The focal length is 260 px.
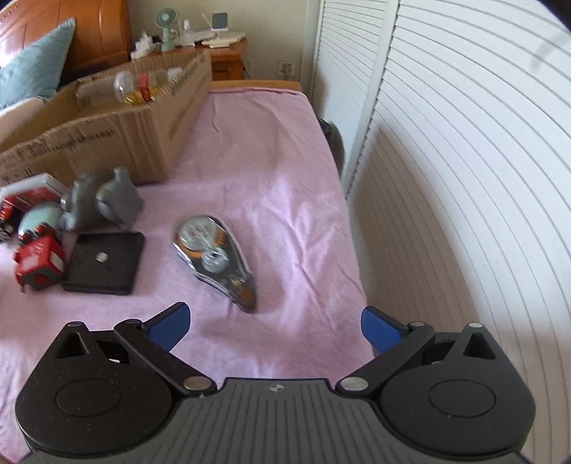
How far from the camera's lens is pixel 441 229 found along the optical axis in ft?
1.076

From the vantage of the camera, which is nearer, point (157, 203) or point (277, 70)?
point (157, 203)

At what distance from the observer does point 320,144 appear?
278mm

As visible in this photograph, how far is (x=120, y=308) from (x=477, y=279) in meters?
0.364

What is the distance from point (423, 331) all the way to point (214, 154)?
24.3 cm

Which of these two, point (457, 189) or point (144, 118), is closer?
point (144, 118)

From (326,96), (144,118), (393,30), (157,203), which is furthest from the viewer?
(326,96)

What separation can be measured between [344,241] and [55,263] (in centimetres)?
22.4

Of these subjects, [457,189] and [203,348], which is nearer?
[203,348]

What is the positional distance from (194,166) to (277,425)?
24.2 cm

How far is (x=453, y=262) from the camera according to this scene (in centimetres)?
30.4

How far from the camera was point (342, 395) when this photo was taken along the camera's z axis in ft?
0.176

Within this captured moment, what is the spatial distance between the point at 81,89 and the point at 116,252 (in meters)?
0.342

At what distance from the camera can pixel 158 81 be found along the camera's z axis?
0.972 feet

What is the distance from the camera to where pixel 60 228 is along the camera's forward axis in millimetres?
174

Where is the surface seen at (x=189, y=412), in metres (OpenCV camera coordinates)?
(-0.018, 0.035, 0.046)

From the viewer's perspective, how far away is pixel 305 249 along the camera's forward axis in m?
0.183

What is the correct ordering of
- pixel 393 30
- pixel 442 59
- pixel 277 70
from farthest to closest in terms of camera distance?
1. pixel 277 70
2. pixel 393 30
3. pixel 442 59

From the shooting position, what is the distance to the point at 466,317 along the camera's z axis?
0.885 feet

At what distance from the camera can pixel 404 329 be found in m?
0.090

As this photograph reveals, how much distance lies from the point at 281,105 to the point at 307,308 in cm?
28.5

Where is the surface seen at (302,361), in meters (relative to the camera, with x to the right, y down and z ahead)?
(0.015, 0.065, 0.138)

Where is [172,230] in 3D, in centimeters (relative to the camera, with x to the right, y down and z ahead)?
(-8.0, -1.1, 19.4)
